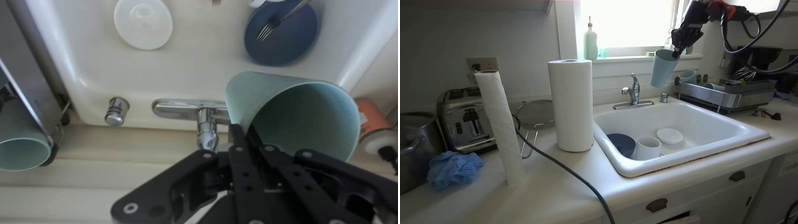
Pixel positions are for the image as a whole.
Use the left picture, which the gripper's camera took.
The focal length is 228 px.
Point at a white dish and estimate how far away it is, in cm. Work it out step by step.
Location: (142, 25)
Endpoints: (114, 25), (172, 25)
Span in the image = 172 - 114 = 58 px
Real span: about 14.1 cm
Depth = focal length * real span / span in the image = 228 * 14.1 / 58 = 55.4 cm
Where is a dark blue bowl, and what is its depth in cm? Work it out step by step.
Location: (286, 44)
Endpoints: (244, 33), (317, 33)
Span in the image = 317 - 244 = 73 px
Real span: about 19.7 cm
Depth = focal length * real span / span in the image = 228 * 19.7 / 73 = 61.5 cm
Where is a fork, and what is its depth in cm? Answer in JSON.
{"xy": [269, 28], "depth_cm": 59.9}
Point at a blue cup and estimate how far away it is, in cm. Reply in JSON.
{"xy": [298, 116], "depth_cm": 21.8}
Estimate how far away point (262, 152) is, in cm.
12.5
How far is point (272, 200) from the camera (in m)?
0.091
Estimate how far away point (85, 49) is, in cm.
58.2
